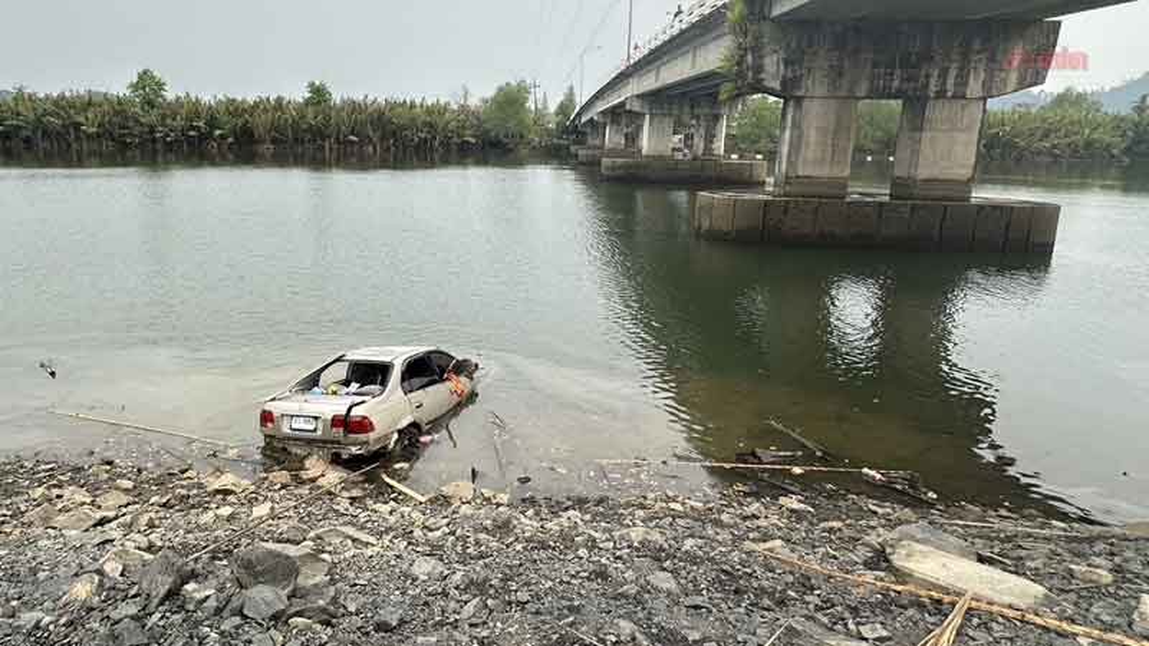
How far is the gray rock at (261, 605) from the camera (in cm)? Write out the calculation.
Edges: (241, 602), (287, 602)
True span: about 37.5 cm
Span in the image = 287 - 241 = 46 px
Focal length: about 730 px
Depth = focal length * true span / span in the image = 730 * 37.5 / 46 = 595.1 cm
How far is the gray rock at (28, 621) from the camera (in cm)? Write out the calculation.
Edges: (13, 628), (49, 617)
True span: about 28.7 cm
Span in the image = sqrt((49 - 13)^2 + (628 - 617)^2) = 38 px
Depth = focal length * true span / span in the image = 730 * 28.7 / 38 = 551.3 cm
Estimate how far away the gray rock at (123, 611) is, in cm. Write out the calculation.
Edges: (108, 617), (142, 606)
True span: about 27.6 cm
Span in the image = sqrt((142 - 108)^2 + (617 - 606)^2) = 36 px
Depth = focal length * true span / span in the image = 730 * 27.6 / 36 = 559.7 cm
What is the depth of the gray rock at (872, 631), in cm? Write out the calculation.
Edges: (859, 632), (890, 632)
True span: about 26.1 cm
Span in the image = 890 - 859 = 31 px
Depth = focal length * true span / span in the image = 730 * 26.1 / 31 = 614.6 cm
